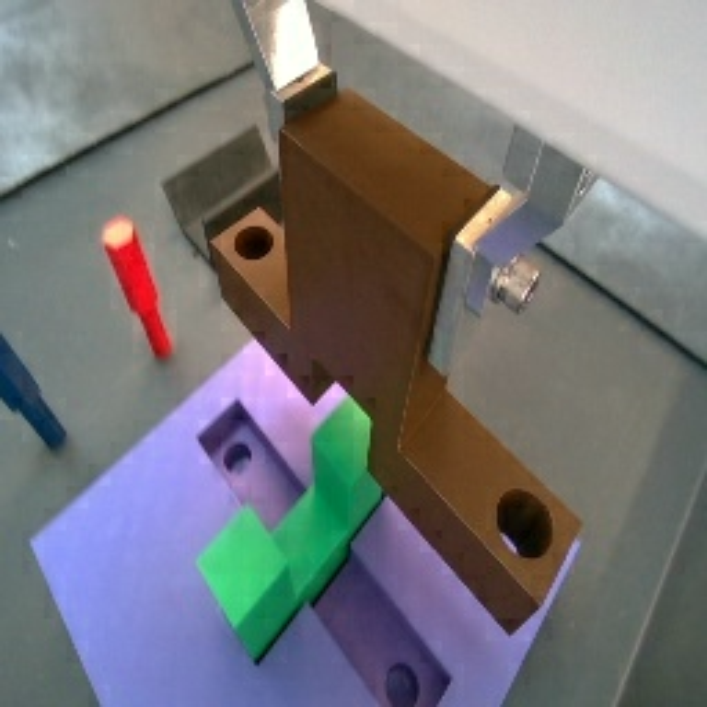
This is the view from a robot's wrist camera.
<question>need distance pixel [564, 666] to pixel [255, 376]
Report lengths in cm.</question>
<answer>24.7</answer>
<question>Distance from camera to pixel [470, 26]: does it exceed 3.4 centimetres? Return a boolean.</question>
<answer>True</answer>
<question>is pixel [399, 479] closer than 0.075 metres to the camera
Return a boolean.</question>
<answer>False</answer>
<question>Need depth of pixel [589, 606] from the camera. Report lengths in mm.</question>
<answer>289</answer>
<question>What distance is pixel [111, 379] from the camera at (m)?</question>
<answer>0.367</answer>
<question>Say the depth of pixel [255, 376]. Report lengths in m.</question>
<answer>0.307</answer>
